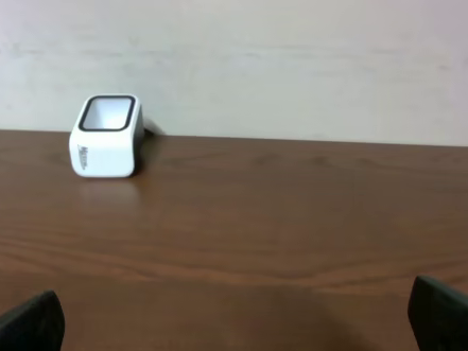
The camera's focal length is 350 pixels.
* **the scanner axial distance ahead of gripper:** 37.4 cm.
* **gripper lateral delta to the scanner:** Left 16.1 cm.
